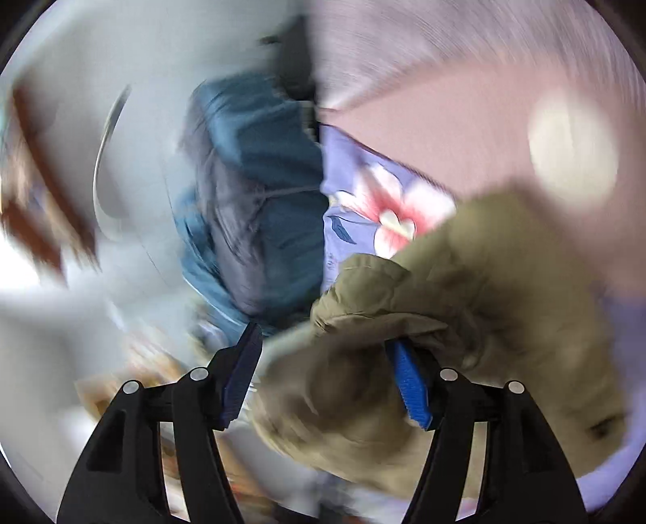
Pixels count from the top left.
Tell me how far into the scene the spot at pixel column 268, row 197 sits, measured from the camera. ~62.5 cm.
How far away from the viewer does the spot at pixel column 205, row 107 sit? ~62.1 cm.
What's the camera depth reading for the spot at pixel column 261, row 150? ~58.9 cm.
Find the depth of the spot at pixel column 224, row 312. ~152.0 cm.
